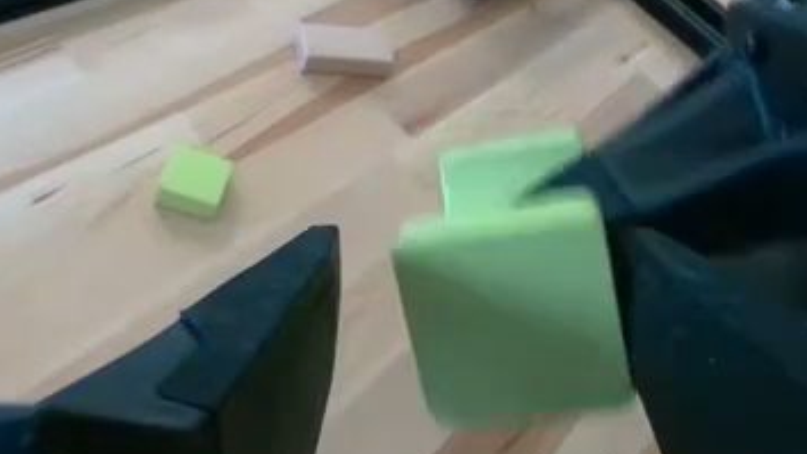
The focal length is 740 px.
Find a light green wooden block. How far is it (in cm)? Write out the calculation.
Position in the image: (514, 300)
Opposite edges: (491, 212), (533, 418)
Size in pixels = √((533 - 491)² + (418 - 212)²) = 210 px
Real size ≈ 3.2 cm
Distance = focal length × real size / size in pixels = 740 × 3.2 / 210 = 11.3 cm
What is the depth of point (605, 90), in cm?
58.8
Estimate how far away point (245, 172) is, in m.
0.406
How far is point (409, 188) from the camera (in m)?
0.444
